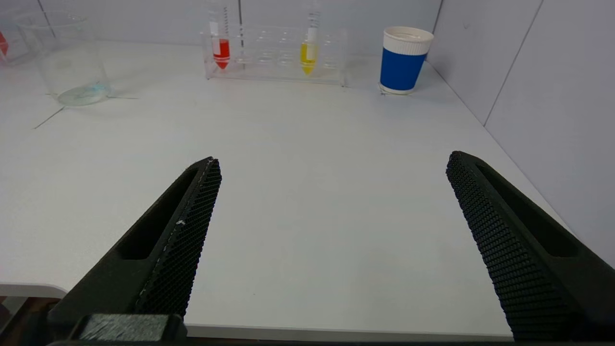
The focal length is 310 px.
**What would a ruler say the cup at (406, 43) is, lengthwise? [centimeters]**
It's 11.2 cm long.

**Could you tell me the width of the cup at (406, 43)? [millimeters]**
About 63 mm, judging by the image.

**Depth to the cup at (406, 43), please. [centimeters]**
46.1 cm, roughly.

